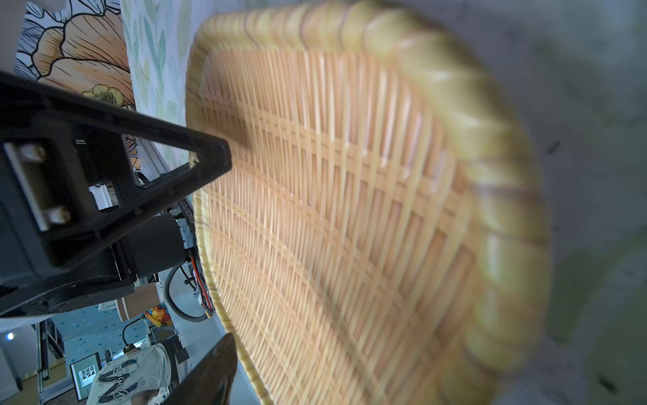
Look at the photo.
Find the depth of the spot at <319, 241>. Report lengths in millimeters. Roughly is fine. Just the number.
107
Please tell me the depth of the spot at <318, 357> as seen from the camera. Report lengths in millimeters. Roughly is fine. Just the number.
123
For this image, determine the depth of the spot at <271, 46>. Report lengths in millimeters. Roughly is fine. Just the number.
86
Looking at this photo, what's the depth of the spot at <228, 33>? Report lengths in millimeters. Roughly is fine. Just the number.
99
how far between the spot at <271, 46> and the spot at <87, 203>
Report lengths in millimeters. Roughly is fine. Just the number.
93
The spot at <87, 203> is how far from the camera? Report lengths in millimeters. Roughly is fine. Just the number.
90
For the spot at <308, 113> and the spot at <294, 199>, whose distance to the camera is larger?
spot at <294, 199>
